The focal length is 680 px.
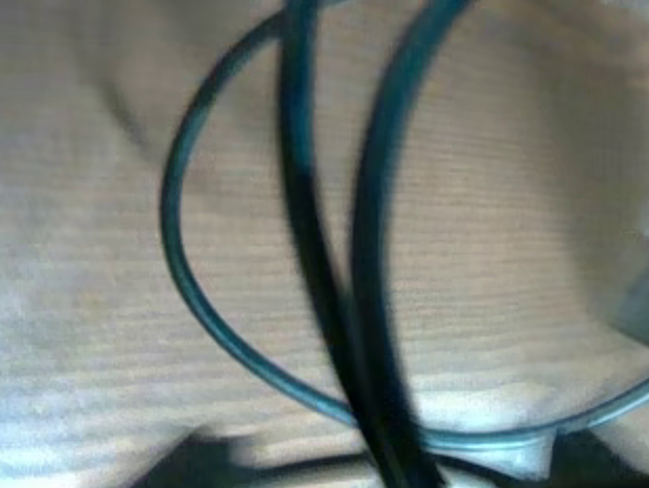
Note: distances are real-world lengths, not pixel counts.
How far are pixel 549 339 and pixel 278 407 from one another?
18.0 centimetres

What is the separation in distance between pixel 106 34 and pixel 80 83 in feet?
0.051

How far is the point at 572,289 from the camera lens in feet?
1.232

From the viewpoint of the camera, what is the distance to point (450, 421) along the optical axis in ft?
1.062

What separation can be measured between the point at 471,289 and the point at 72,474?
18.5cm

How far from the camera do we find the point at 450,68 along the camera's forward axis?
0.933 ft

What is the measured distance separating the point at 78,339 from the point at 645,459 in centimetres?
42.9

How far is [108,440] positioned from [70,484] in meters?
0.015

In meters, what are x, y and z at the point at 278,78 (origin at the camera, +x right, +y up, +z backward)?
(-0.015, 0.056, -0.232)

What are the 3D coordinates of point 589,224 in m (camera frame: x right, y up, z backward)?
(0.151, 0.011, -0.376)

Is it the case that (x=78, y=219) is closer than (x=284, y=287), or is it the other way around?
(x=78, y=219)

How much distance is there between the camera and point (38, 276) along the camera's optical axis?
0.195 metres

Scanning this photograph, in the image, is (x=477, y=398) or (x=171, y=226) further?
(x=477, y=398)

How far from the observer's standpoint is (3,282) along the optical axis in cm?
19.0

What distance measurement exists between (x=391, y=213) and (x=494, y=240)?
72 mm

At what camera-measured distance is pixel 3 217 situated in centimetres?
18.7

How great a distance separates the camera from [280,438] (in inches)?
10.18

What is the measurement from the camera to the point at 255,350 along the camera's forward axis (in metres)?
0.245

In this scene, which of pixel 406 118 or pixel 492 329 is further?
pixel 492 329

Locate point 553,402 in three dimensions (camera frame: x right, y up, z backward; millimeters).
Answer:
(131, -91, -383)

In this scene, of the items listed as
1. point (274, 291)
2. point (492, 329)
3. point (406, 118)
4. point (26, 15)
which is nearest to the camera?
point (26, 15)

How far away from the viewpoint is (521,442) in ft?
1.206

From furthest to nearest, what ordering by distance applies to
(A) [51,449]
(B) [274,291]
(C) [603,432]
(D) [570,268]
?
(C) [603,432]
(D) [570,268]
(B) [274,291]
(A) [51,449]
